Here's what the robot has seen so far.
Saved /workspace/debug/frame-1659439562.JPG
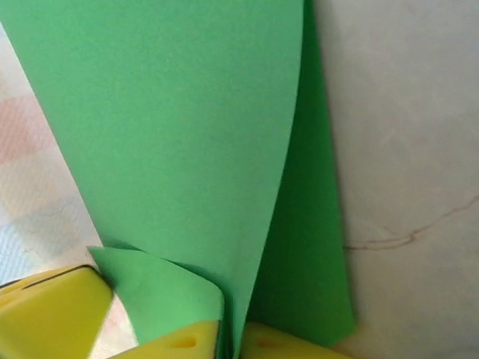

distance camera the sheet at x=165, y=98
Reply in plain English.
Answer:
The sheet at x=165, y=98 has a depth from the camera of 7.8 centimeters.
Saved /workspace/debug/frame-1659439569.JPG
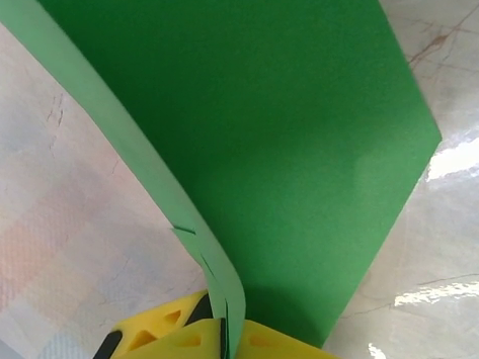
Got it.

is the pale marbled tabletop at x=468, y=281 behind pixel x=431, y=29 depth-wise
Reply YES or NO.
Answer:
YES
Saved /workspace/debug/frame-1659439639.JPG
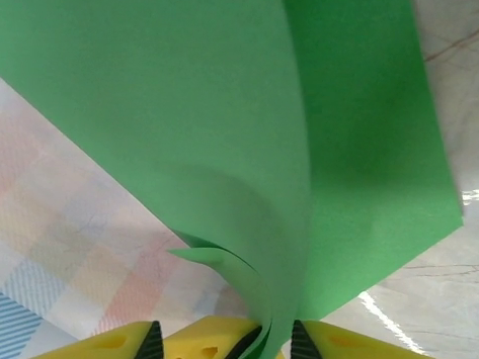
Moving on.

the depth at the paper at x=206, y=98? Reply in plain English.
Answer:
The depth of the paper at x=206, y=98 is 9.4 centimeters.
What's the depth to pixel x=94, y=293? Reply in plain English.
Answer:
In this image, the depth of pixel x=94, y=293 is roughly 30.6 centimeters.
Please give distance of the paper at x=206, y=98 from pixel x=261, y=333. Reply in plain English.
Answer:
Going straight from the paper at x=206, y=98 to pixel x=261, y=333 covers 9.6 centimeters.
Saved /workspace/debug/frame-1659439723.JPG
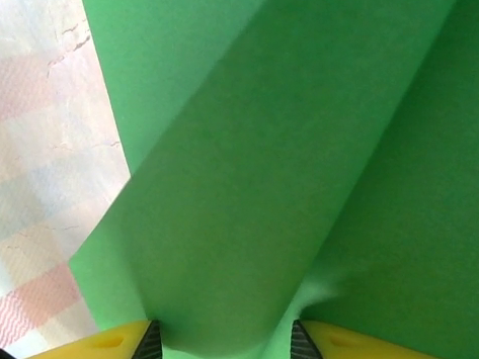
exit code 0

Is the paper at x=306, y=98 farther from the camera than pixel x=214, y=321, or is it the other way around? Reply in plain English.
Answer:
Between the paper at x=306, y=98 and pixel x=214, y=321, the object deeper in the scene is pixel x=214, y=321.
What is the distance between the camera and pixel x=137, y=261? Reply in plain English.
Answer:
The camera is separated from pixel x=137, y=261 by 8.7 centimeters.
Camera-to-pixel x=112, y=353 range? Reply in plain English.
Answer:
In camera coordinates, pixel x=112, y=353 has a depth of 7.2 centimeters.
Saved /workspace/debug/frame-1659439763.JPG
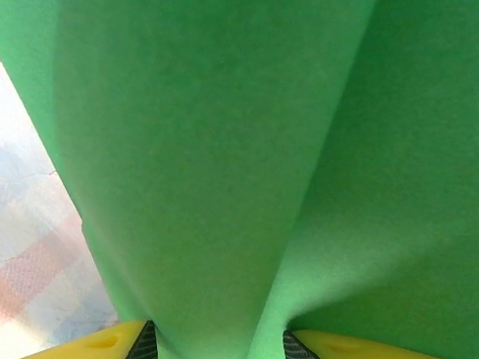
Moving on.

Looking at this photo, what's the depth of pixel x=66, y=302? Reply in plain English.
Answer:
From where the picture was taken, pixel x=66, y=302 is about 14.3 centimeters away.
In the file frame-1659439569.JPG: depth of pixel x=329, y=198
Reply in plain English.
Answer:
The camera sees pixel x=329, y=198 at a depth of 10.5 centimeters.
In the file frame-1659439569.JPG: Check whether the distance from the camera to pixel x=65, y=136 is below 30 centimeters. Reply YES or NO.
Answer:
YES
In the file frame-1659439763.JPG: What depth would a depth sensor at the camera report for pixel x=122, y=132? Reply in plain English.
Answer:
By my estimate, pixel x=122, y=132 is 7.5 centimeters from the camera.
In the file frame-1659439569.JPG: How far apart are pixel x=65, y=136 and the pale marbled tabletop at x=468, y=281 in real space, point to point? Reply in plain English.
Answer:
The segment joining pixel x=65, y=136 and the pale marbled tabletop at x=468, y=281 has a length of 14.7 centimeters.
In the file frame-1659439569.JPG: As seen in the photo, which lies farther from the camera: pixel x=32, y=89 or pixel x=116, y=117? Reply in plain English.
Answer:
Between pixel x=32, y=89 and pixel x=116, y=117, the one lying at greater depth is pixel x=32, y=89.
